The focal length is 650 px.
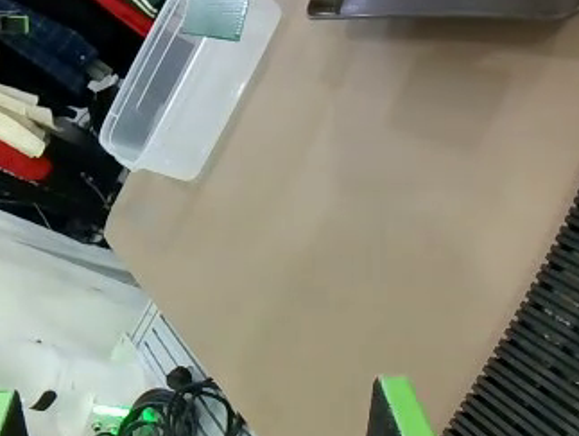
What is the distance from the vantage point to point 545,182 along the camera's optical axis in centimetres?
50.5

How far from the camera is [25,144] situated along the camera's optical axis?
6.540ft

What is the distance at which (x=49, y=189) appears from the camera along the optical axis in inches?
88.91

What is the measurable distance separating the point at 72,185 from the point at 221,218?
1.659 m

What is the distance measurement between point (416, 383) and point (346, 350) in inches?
3.59

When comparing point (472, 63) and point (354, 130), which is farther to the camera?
point (354, 130)

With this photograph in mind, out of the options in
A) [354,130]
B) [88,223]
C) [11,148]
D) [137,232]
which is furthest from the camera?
[88,223]

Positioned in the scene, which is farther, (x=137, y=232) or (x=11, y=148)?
(x=11, y=148)

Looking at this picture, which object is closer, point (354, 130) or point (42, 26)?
point (354, 130)

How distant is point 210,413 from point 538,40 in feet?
2.222

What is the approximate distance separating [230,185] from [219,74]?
0.154m

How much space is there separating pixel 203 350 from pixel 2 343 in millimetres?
383

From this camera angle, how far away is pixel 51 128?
204.5 centimetres

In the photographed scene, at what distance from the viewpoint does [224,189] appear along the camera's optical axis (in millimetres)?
864

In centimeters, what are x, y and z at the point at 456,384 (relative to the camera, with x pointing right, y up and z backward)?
(13.6, -13.2, -49.8)

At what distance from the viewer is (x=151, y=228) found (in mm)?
971

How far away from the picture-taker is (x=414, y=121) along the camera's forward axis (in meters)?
0.647

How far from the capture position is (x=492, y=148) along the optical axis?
55.9 centimetres

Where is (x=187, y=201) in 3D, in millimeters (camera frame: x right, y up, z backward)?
(-146, 23, -922)

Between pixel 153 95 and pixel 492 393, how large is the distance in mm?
726

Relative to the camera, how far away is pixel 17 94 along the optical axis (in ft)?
6.227

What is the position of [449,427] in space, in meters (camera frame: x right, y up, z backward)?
(0.124, -0.157, -0.466)

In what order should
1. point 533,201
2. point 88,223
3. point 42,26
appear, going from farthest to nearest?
point 88,223, point 42,26, point 533,201
